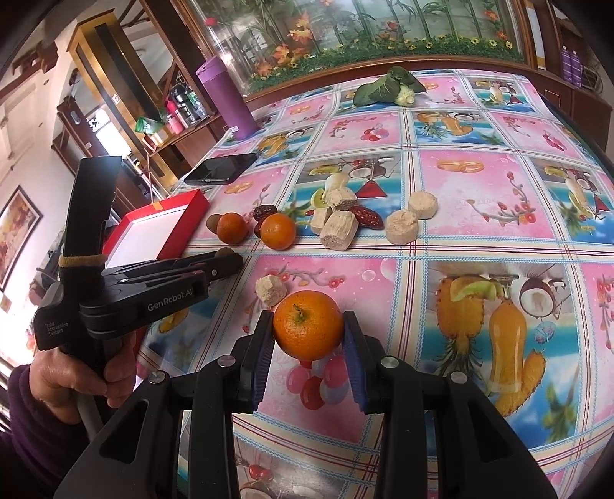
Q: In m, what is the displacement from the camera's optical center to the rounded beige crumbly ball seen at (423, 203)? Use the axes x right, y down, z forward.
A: (0.091, -0.041, 0.163)
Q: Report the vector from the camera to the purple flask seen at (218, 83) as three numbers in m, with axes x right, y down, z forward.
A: (-0.186, -0.371, 0.381)
